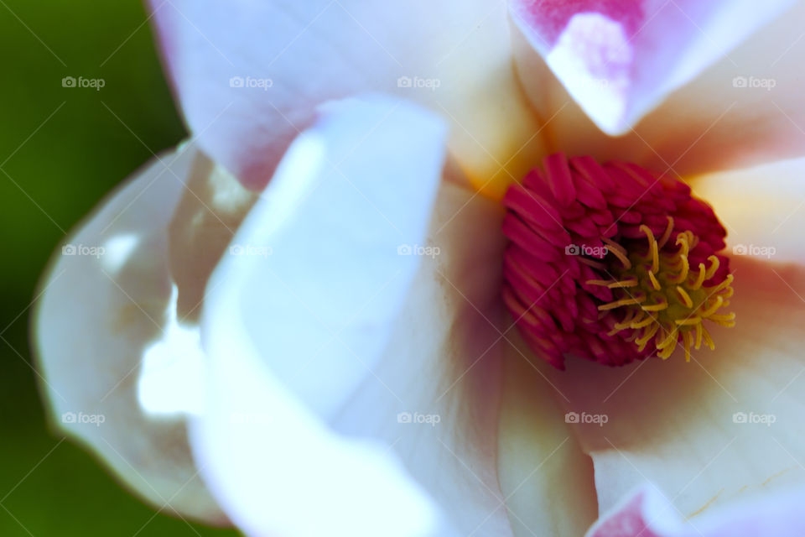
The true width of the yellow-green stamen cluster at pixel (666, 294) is 0.5 inches.
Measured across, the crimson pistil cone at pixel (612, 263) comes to 0.7 inches.
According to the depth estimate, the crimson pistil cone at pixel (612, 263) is 4.0 inches from the camera.
